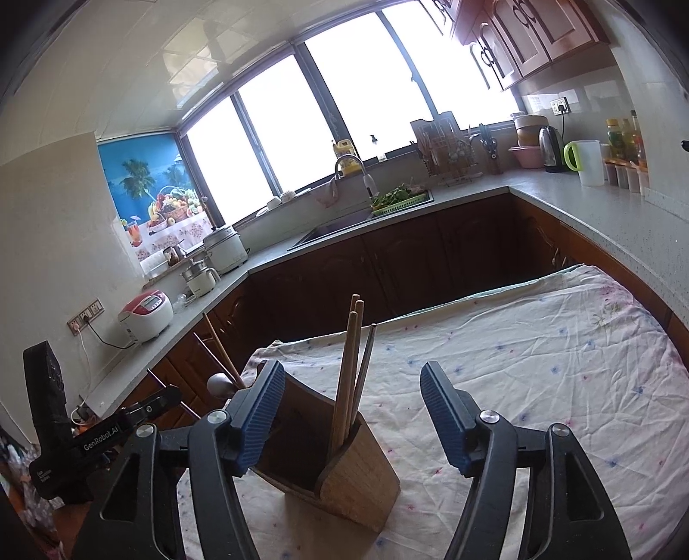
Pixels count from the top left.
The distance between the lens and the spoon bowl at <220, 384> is 0.24 m.
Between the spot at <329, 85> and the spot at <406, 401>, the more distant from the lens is the spot at <329, 85>.
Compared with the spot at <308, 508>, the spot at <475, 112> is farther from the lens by 1.08 m.
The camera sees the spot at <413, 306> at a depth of 1.33 m.
